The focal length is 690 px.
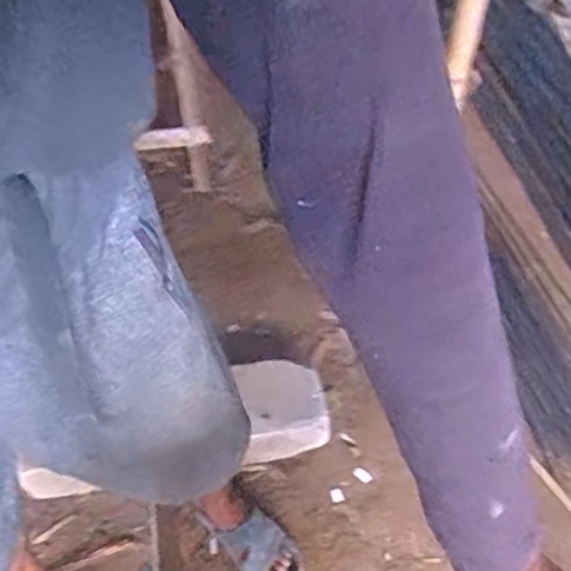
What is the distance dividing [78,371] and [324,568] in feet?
2.968

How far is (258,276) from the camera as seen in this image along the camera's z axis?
2001 mm

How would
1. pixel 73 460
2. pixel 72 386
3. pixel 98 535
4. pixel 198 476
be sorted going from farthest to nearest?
pixel 98 535 > pixel 198 476 > pixel 73 460 > pixel 72 386

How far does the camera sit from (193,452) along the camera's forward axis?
2.699ft

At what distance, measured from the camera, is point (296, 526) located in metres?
1.400

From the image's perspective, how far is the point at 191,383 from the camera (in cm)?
75.3

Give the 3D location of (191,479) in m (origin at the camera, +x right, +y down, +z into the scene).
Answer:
(-0.116, 0.245, 0.852)

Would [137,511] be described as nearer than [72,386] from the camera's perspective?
No

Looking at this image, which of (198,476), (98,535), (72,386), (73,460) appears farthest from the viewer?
(98,535)

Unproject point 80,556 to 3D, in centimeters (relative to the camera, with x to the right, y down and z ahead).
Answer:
(-40.0, 53.7, 134.6)

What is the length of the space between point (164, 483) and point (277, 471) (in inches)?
27.30

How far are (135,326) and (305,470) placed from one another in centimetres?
95.0

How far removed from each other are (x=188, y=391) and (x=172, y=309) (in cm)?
12.7

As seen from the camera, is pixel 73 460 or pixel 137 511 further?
pixel 137 511

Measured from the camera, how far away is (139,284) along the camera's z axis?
626 millimetres

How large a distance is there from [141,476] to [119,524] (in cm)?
71.1

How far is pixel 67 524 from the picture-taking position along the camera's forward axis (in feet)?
4.589

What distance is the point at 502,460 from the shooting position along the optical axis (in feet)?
1.137

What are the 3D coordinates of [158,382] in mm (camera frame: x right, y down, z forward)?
(-125, 101, 701)

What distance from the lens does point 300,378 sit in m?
1.510

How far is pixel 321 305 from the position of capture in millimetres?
1952

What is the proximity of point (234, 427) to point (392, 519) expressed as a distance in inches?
27.61

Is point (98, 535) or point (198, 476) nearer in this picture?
point (198, 476)
